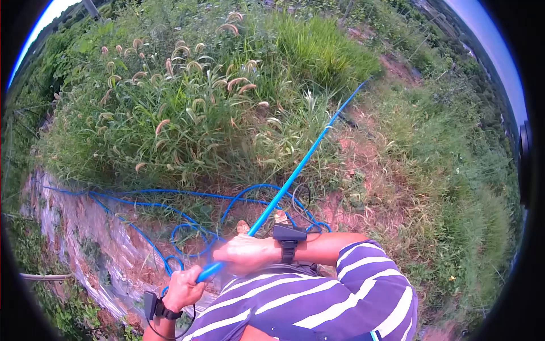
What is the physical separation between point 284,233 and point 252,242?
0.080m

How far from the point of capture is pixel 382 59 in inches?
141.79

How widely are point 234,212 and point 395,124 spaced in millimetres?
2010

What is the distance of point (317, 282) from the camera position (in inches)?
10.48

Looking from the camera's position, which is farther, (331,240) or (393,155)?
(393,155)

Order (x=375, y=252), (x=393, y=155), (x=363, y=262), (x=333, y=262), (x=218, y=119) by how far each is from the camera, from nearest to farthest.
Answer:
(x=363, y=262) < (x=375, y=252) < (x=333, y=262) < (x=218, y=119) < (x=393, y=155)

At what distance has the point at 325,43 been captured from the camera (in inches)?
71.85

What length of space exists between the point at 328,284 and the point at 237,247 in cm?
20.6

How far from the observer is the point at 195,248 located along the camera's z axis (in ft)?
3.716

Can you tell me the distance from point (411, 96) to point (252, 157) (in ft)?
9.723

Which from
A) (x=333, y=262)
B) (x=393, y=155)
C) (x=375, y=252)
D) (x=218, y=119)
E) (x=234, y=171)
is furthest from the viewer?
(x=393, y=155)

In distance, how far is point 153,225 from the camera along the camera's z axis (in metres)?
1.256

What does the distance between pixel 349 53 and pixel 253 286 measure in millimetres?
2974

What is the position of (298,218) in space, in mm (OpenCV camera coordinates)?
(261, 428, 1332)

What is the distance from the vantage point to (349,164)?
1.576 m

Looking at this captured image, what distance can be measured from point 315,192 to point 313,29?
251.5 centimetres

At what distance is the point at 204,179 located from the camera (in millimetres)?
1330

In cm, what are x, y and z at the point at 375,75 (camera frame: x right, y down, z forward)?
(228.7, -184.4, 275.6)

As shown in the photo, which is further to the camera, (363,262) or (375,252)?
(375,252)

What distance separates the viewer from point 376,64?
2469 millimetres

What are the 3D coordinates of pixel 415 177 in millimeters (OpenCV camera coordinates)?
(1557, 137, 1322)

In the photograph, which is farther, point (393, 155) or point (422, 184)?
point (393, 155)

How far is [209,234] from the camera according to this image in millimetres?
1199
